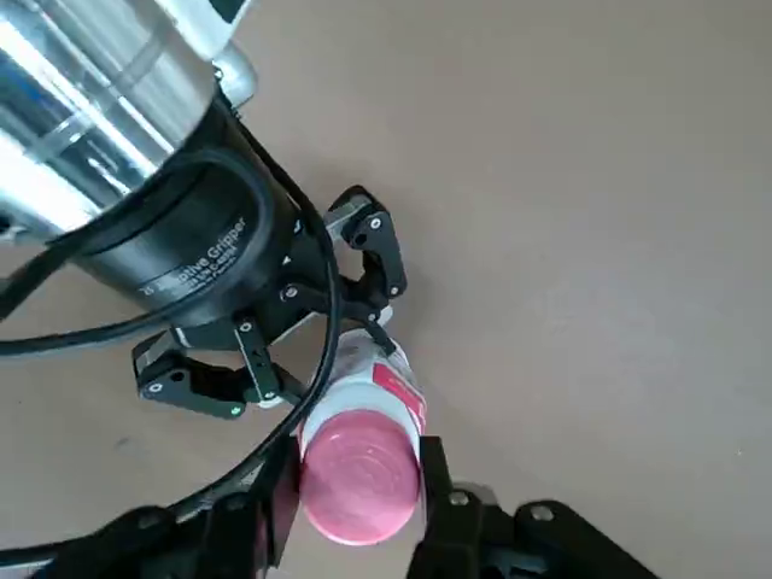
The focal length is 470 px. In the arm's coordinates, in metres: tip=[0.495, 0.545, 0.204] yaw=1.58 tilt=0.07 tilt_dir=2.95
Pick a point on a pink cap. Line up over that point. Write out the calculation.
Pink cap: at (358, 473)
Spot straight below the gripper: (362, 455)
Offset right in the image ≈ -0.001 m
Offset up in the image ≈ -0.003 m
Image right, in the arm's axes = (cos(yaw), sin(yaw)) = (cos(1.58), sin(1.58)) = (-0.009, 1.000)
Image up, in the arm's axes = (-sin(yaw), cos(yaw)) = (-1.000, -0.009)
Move = offset right × image right + offset up × image up = -0.001 × (-0.009, 1.000) + (-0.003) × (-1.000, -0.009) = (0.003, -0.001) m
Goal = tip + move = (0.495, 0.545) + (0.003, -0.001) = (0.498, 0.544) m
Distance to move = √(0.003² + (-0.001)²) = 0.003 m
Lined up before moving (within 0.02 m)? 0.003 < 0.02, so yes
